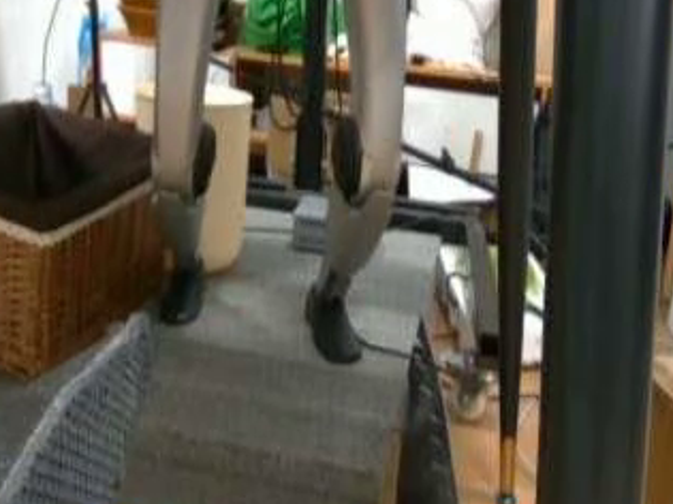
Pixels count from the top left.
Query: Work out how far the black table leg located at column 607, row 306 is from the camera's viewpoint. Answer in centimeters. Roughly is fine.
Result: About 28cm.
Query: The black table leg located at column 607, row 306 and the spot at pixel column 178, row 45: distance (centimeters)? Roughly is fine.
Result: About 83cm.
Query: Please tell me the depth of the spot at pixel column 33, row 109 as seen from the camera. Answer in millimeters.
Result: About 1357mm.
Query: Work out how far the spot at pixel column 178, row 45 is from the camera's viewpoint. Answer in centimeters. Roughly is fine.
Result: About 101cm.
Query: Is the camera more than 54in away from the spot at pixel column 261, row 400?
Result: No.
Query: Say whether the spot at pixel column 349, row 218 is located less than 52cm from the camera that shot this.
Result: No.
